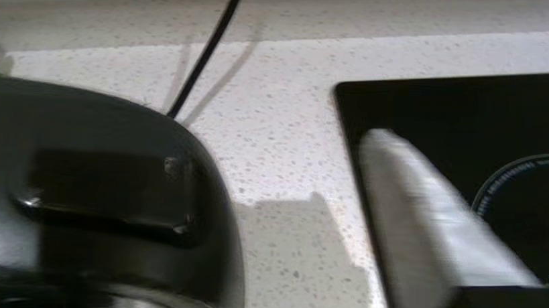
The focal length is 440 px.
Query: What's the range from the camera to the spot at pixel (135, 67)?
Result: about 356 millimeters
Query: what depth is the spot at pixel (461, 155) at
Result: about 357 millimeters
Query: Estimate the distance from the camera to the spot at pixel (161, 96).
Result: about 347 millimeters
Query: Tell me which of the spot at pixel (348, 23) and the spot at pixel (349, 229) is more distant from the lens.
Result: the spot at pixel (348, 23)
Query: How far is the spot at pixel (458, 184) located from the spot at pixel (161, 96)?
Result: about 236 millimeters
